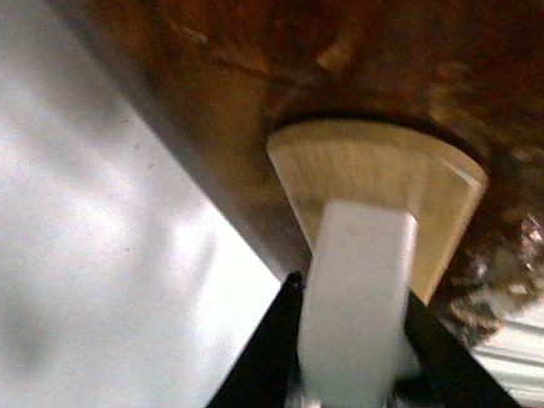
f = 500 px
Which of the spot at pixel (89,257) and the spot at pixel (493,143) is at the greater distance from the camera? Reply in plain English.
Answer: Looking at the spot at pixel (89,257) and the spot at pixel (493,143), the one further back is the spot at pixel (89,257).
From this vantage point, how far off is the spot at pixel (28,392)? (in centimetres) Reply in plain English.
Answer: Seen from the camera, the spot at pixel (28,392) lies at a depth of 23.9 centimeters.
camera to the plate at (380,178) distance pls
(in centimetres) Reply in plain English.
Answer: In camera coordinates, the plate at (380,178) has a depth of 6.9 centimeters.
